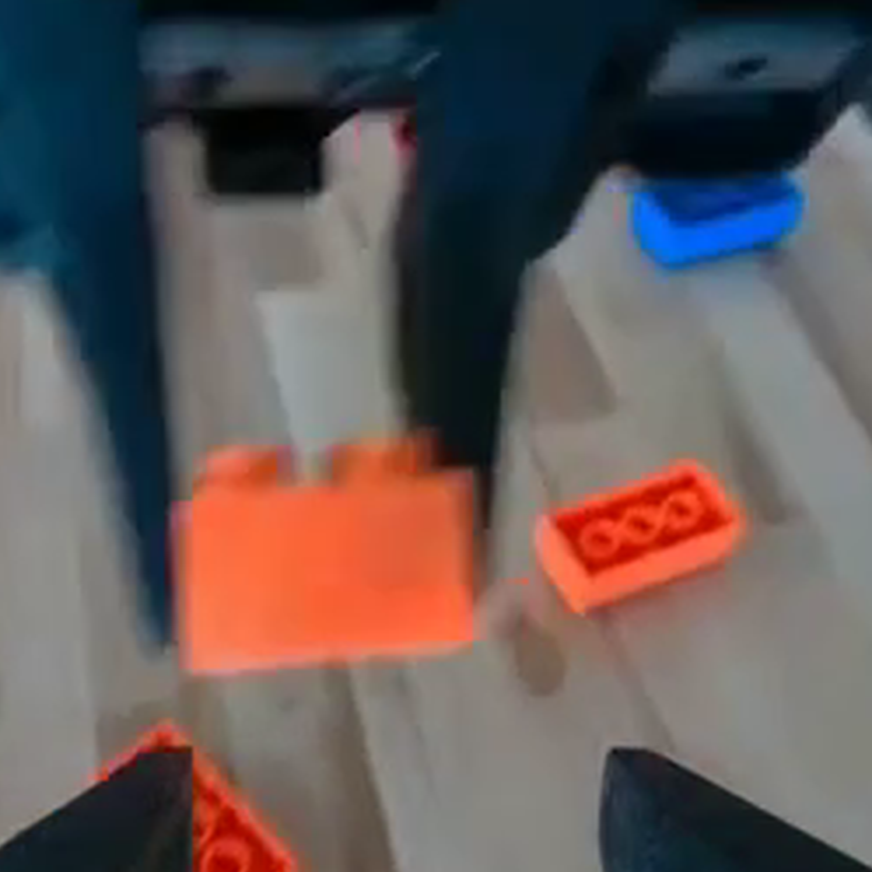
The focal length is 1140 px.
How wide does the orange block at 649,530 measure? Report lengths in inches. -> 1.5
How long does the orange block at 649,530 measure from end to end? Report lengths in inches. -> 2.8
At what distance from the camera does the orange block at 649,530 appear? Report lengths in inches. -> 15.7
